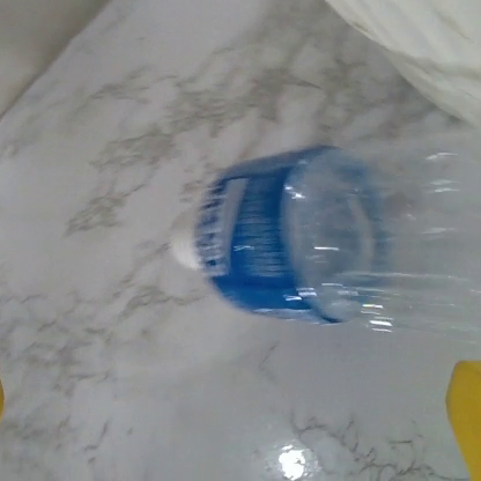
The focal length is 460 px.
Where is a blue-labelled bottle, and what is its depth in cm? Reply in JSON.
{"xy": [457, 232], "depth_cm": 17.3}
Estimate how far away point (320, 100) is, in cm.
22.3
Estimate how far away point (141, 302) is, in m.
0.273
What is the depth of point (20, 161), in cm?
40.6
